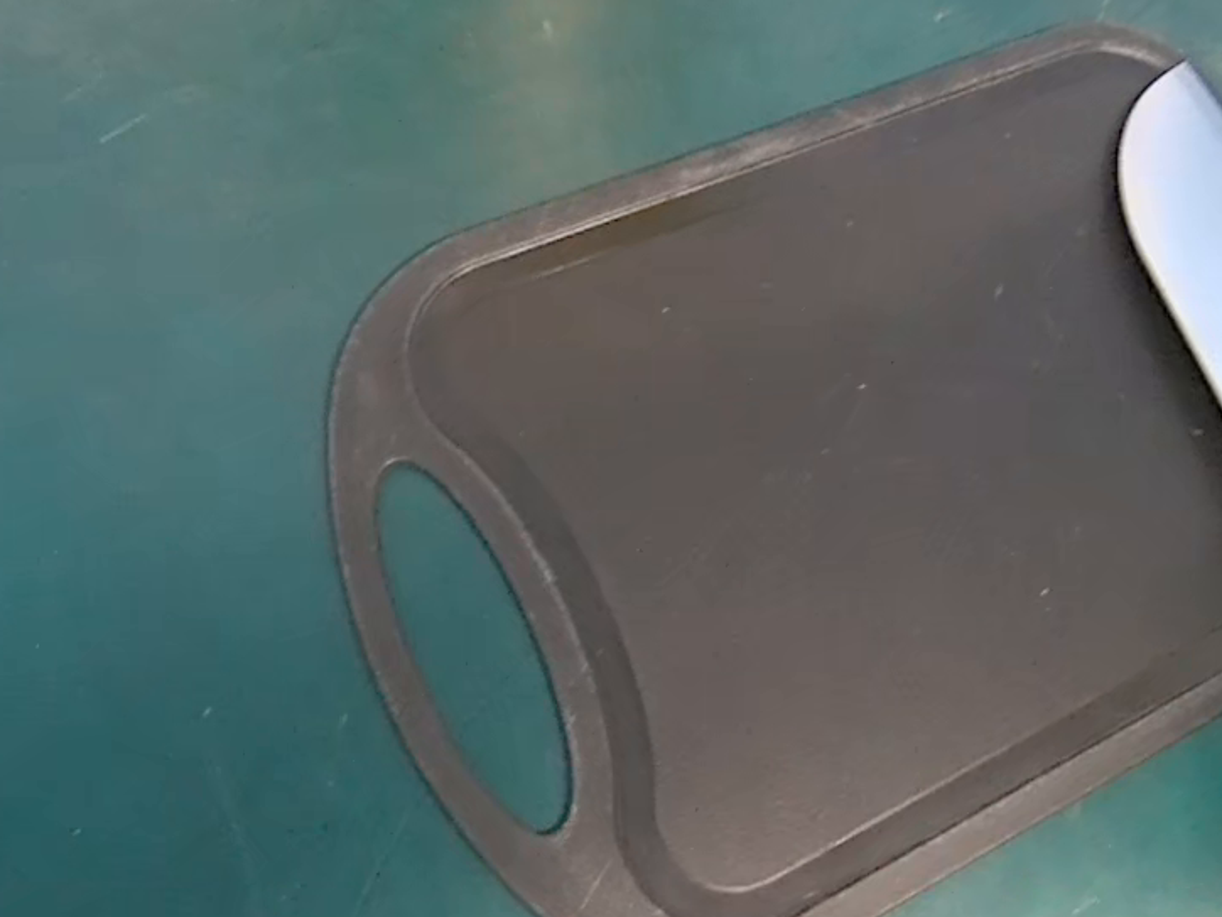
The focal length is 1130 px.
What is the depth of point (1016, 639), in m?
0.31
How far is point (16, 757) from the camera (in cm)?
25.9
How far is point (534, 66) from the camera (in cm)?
33.1
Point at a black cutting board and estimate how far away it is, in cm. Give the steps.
Position in the image: (799, 394)
Edges: (378, 683), (1211, 400)
Span in the image = √((1211 − 378)² + (683 − 400)²) = 880 px
Real span ≈ 24.9 cm
Depth = focal length × real span / span in the image = 1130 × 24.9 / 880 = 32.0 cm
